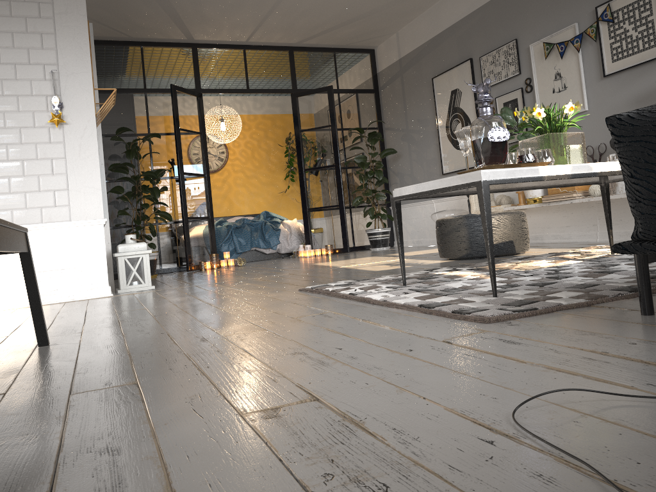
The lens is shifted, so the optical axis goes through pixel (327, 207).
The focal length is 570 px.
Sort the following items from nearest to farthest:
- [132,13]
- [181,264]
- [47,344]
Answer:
[47,344], [132,13], [181,264]

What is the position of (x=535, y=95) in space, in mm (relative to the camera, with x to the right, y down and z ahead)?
(2044, -1106, 5591)

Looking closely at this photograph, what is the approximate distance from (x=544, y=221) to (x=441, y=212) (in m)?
1.24

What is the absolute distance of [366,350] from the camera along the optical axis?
1.55 m

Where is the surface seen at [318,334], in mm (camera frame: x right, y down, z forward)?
(-30, 415, 1846)

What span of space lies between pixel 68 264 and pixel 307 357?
332 centimetres

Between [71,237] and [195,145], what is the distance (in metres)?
3.17

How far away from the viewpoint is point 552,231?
5.52m

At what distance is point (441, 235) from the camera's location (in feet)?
14.9

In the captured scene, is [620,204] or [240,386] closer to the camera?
[240,386]

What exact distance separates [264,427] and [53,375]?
3.02ft

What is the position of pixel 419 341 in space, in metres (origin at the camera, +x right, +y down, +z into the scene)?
(0.26, 0.38, 1.60)

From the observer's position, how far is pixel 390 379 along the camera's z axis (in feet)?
4.01

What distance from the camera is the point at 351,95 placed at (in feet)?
27.5

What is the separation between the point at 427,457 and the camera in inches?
31.6

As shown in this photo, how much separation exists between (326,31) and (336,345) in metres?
6.56

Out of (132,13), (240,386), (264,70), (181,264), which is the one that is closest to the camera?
(240,386)

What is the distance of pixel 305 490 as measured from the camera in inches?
29.5

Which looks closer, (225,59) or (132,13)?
(132,13)

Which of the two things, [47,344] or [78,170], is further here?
[78,170]

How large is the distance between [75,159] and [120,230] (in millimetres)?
2879

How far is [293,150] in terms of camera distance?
10.4m

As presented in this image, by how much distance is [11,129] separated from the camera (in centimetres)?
417
